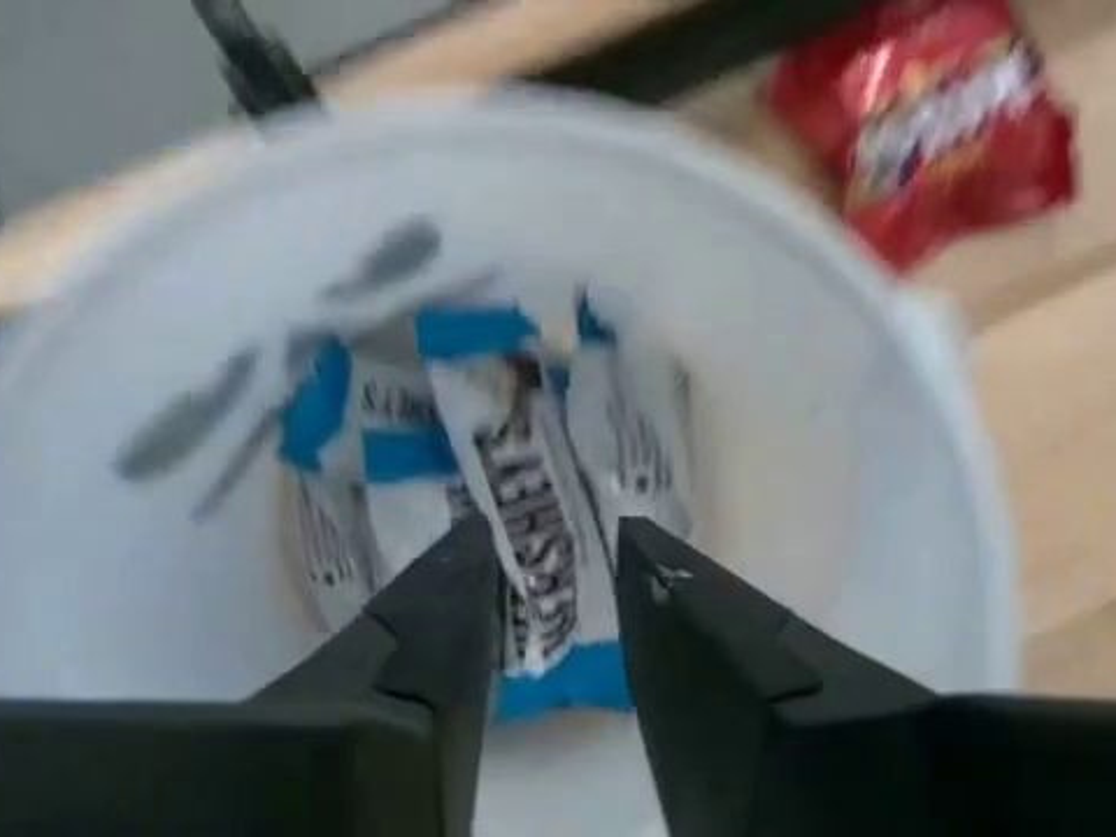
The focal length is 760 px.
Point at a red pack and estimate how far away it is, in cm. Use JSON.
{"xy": [931, 117], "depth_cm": 19.6}
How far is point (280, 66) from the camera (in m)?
0.172
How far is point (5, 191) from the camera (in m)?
1.063
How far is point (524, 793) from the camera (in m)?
0.218
